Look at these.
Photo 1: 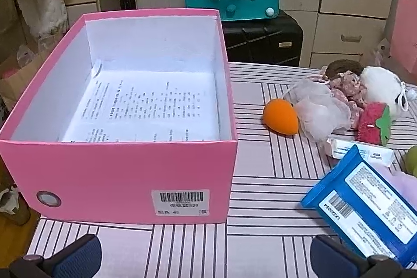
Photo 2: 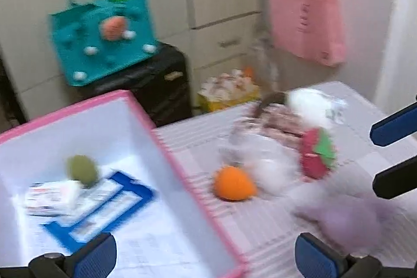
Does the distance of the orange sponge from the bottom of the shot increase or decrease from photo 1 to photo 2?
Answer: decrease
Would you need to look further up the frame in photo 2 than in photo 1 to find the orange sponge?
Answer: no
